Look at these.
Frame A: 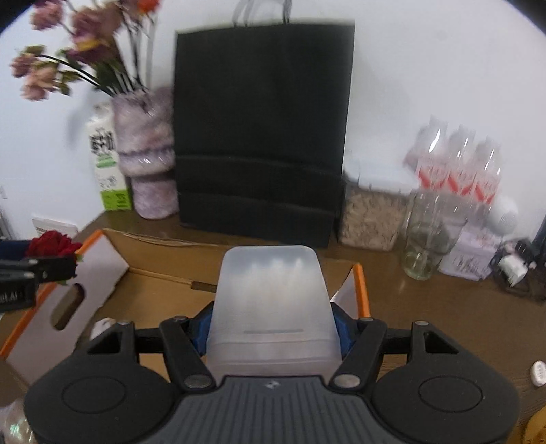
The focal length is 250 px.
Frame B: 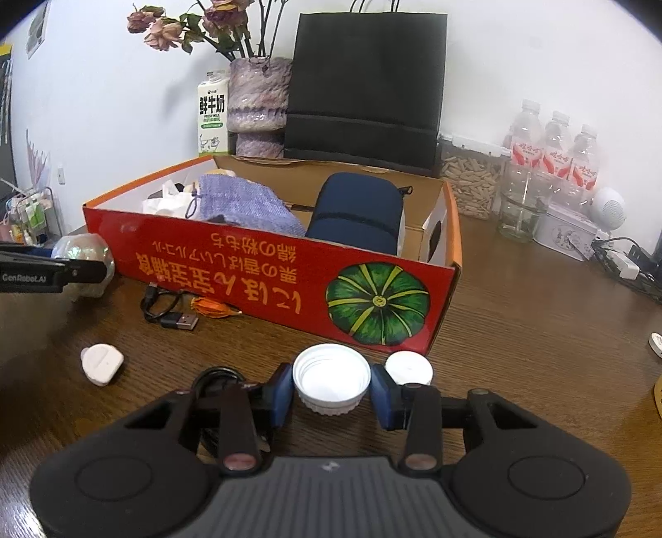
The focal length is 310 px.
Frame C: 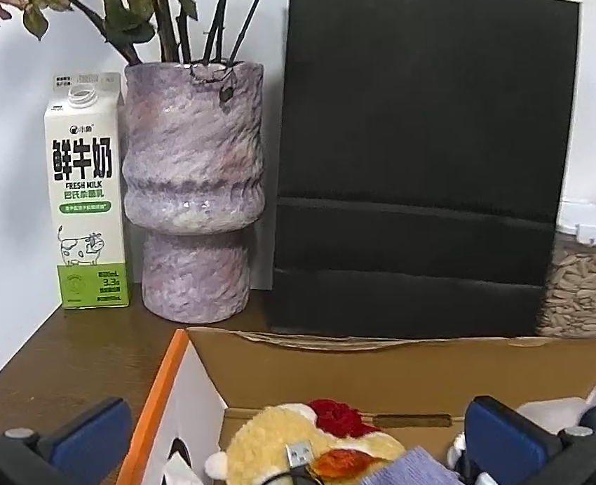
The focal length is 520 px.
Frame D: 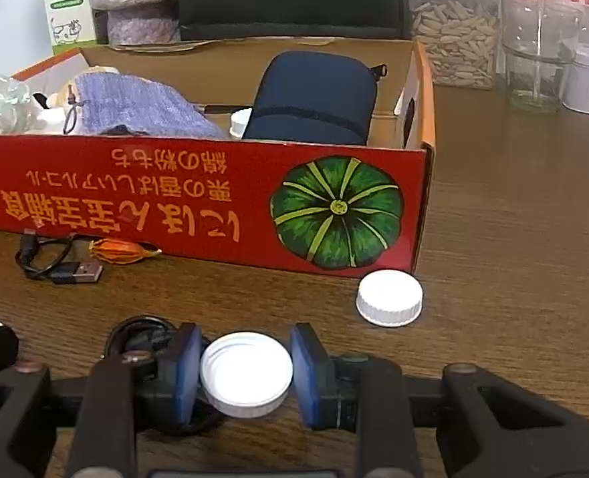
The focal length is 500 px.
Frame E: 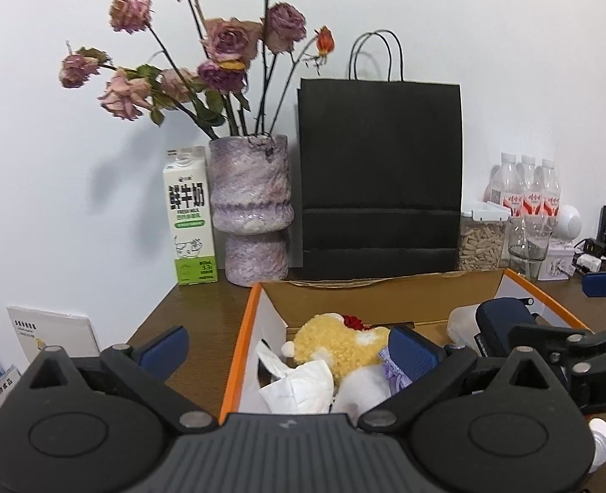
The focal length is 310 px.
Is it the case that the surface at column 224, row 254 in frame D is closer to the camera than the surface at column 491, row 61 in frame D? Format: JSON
{"estimate": true}

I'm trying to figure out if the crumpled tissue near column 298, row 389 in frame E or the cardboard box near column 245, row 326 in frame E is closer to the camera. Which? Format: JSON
{"estimate": "crumpled tissue"}

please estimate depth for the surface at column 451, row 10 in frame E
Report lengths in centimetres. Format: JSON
{"estimate_cm": 45.7}

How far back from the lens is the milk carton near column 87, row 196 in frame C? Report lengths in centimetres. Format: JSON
{"estimate_cm": 48.1}

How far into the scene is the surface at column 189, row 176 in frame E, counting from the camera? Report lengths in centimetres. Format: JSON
{"estimate_cm": 48.5}

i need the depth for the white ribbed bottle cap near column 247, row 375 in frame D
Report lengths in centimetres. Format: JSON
{"estimate_cm": 13.0}

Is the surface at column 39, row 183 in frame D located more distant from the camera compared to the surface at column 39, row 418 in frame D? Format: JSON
{"estimate": true}

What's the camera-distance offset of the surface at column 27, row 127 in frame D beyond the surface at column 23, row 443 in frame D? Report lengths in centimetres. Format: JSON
{"estimate_cm": 23.5}

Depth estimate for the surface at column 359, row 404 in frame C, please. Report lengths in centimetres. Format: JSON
{"estimate_cm": 36.3}

